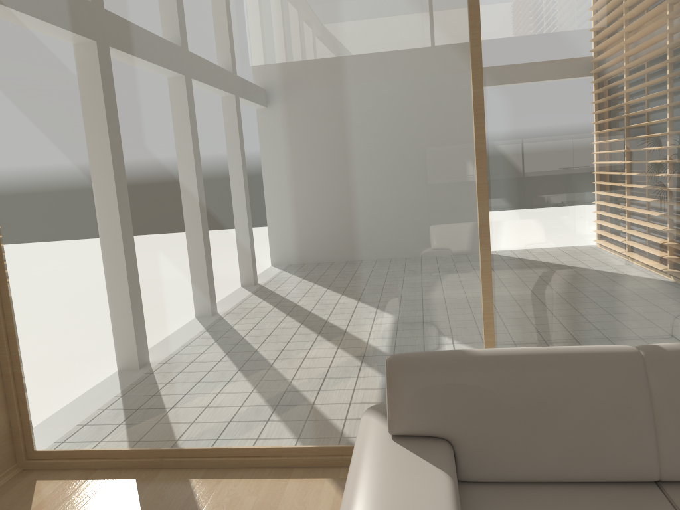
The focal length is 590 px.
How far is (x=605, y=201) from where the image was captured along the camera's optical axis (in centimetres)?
273

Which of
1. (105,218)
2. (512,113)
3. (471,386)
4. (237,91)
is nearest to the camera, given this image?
(471,386)

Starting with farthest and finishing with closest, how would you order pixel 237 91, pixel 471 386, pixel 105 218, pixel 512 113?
pixel 105 218
pixel 237 91
pixel 512 113
pixel 471 386

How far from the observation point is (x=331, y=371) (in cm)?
305

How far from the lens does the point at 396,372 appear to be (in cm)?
213

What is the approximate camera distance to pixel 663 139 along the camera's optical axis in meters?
2.65

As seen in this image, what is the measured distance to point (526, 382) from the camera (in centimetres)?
204

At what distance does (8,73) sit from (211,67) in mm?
1088

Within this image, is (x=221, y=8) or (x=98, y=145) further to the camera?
(x=98, y=145)

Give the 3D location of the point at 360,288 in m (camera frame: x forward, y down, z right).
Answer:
(2.96, 0.17, 0.11)

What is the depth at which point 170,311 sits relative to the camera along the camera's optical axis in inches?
123

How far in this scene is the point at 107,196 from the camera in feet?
10.1

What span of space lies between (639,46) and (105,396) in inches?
126

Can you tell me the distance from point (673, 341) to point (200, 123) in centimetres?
251

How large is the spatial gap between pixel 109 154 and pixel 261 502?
190cm

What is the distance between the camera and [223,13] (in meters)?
2.85

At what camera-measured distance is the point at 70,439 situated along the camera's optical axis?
331 cm

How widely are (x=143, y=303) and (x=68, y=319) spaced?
17.7 inches

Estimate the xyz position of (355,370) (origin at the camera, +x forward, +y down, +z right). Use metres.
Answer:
(3.03, 0.59, 0.08)

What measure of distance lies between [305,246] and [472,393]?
4.04 ft

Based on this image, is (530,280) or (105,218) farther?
(105,218)

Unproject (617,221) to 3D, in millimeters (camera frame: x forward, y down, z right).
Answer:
(2732, -156, 1289)

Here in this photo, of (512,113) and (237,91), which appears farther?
(237,91)
